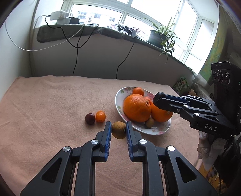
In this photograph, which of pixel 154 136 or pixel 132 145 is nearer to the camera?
pixel 132 145

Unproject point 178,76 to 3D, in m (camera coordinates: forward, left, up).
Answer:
(0.749, -0.585, 0.234)

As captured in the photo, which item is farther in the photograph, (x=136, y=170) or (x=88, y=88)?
(x=88, y=88)

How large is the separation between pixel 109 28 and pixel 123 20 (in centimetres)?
87.3

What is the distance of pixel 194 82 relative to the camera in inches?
36.01

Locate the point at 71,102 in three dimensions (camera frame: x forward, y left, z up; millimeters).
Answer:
(217, 122, -6)

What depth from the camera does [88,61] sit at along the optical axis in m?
0.403

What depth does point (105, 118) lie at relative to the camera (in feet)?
0.669

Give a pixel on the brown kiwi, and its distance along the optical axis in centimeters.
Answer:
[118,130], 11.6 centimeters

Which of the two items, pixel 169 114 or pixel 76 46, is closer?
pixel 169 114

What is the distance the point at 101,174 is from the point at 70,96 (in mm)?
203

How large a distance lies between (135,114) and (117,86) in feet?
0.543

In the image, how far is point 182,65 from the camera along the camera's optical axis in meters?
0.653

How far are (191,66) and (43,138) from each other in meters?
2.373

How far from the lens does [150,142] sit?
0.248 feet

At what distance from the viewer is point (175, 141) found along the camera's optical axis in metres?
0.218

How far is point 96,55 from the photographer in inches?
15.69

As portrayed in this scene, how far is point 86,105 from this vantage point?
0.229 metres
